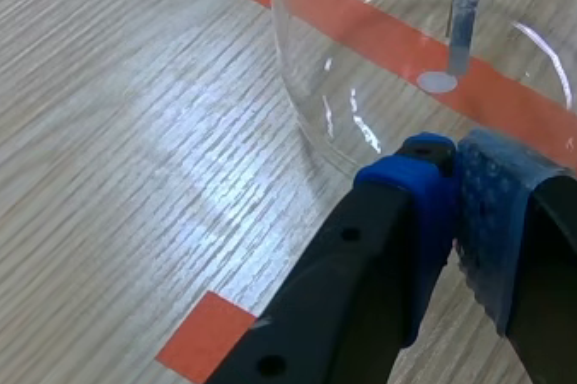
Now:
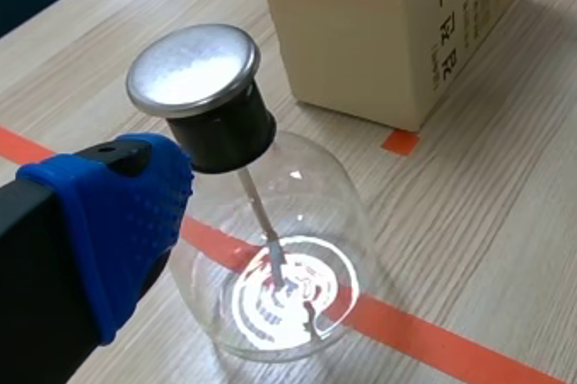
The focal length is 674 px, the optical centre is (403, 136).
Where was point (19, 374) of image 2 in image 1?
on the gripper
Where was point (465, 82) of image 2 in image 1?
out of view
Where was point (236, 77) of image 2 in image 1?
out of view
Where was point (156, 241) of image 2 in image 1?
on the gripper
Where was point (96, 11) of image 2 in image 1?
out of view
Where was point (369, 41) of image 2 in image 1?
out of view
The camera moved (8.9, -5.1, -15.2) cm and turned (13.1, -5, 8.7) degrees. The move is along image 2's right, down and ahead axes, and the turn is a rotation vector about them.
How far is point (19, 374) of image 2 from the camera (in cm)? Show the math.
Same point in image 1: it moves with the camera, so can't triangulate
Depth by eye ~ 7.8 cm
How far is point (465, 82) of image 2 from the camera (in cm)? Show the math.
Same point in image 1: out of view, so can't triangulate
Depth by eye ~ 45.6 cm
